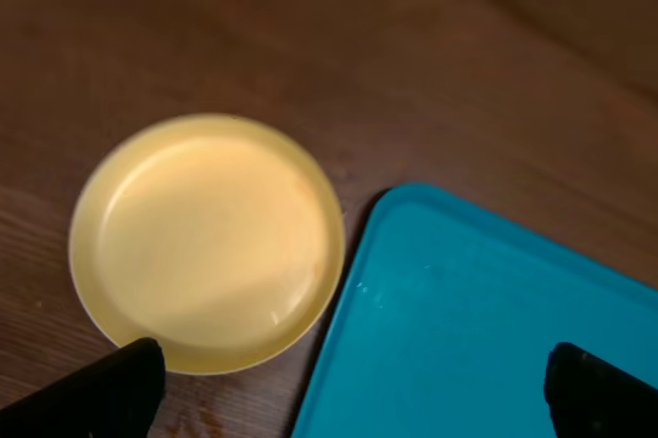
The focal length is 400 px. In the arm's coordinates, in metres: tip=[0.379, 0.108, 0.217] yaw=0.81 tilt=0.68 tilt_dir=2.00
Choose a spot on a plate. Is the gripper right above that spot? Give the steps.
Plate: at (208, 242)
Going straight down, the gripper lands at: (270, 310)
Error right in the picture ≈ -0.048 m
Error up in the picture ≈ 0.050 m
Picture right, in the arm's axes = (cos(yaw), sin(yaw)) = (cos(0.81), sin(0.81)) = (0.689, 0.724)
Picture up, in the arm's axes = (-sin(yaw), cos(yaw)) = (-0.724, 0.689)
Move = error right × picture right + error up × picture up = -0.048 × (0.689, 0.724) + 0.050 × (-0.724, 0.689) = (-0.069, 0.000) m
New position = tip + move = (0.379, 0.108) + (-0.069, 0.000) = (0.310, 0.108) m
Length of the move = √((-0.069)² + 0.000²) = 0.069 m
Lined up (within 0.02 m)? 0.069 ≥ 0.02, so no
